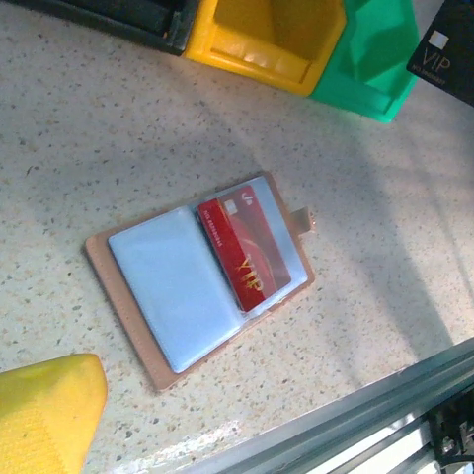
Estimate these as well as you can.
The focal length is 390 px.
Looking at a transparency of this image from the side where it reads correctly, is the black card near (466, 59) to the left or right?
Right.
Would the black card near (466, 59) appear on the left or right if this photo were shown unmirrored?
Right.
